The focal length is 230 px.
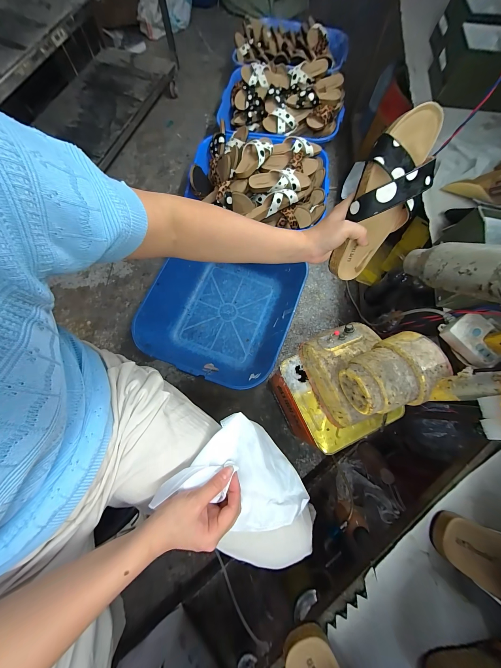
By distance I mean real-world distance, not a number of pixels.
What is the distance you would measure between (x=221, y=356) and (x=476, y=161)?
919mm

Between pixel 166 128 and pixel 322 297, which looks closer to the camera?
pixel 322 297

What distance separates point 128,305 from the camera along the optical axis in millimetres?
1015

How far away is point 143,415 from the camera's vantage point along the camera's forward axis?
371 mm

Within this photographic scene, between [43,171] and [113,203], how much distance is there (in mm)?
61

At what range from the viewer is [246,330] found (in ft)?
3.203

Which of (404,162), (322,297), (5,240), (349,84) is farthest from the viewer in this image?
(349,84)

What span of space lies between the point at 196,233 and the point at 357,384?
0.357 meters

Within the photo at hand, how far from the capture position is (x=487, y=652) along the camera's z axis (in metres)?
0.318

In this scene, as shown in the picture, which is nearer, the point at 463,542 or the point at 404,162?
the point at 404,162

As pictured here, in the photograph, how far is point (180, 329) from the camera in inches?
38.00

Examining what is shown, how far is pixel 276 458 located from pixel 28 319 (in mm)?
382

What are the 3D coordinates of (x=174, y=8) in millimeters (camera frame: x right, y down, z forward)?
(-558, -2379, 1677)

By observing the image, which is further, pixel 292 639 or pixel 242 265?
pixel 242 265

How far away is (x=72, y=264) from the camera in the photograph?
211mm

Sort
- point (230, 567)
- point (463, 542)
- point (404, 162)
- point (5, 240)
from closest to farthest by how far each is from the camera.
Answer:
point (5, 240) → point (404, 162) → point (463, 542) → point (230, 567)

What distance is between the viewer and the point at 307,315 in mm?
1016

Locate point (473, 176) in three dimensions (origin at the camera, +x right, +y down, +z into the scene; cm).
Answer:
(54.5, -38.6, 56.2)

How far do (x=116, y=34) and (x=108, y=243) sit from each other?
262.5 cm

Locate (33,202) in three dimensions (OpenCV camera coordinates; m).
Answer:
(-0.150, -0.091, 0.159)

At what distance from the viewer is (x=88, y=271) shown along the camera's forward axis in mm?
1080

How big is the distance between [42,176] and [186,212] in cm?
17.2

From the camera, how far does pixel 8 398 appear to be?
168mm
